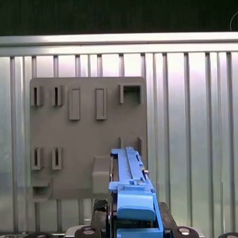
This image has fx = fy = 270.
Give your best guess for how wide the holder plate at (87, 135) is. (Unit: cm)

Around 20.7 cm

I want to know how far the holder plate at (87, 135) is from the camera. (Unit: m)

Around 0.476 m

